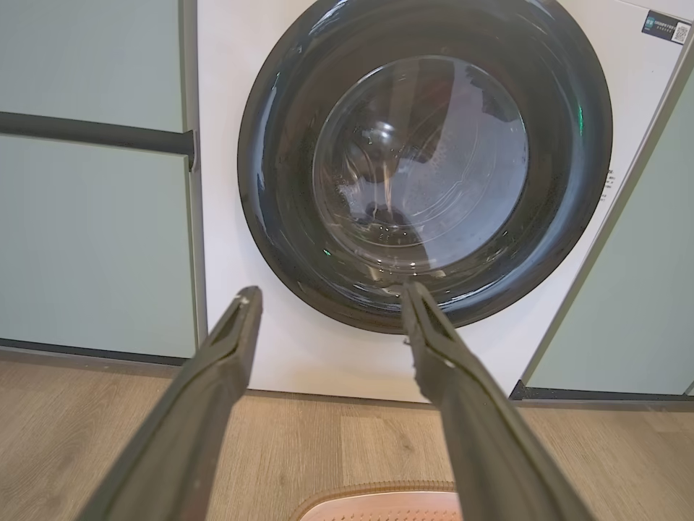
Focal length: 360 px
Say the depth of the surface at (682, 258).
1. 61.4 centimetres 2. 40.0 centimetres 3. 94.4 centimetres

1.

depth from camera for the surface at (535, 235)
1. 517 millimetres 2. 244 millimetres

1.

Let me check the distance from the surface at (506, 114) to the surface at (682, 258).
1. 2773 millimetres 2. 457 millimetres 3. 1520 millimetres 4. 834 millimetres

2.

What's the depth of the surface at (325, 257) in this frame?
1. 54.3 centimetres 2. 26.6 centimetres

1.

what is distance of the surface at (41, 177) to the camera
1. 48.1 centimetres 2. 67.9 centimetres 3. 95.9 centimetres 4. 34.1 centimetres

1.

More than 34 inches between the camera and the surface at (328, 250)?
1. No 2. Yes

1.

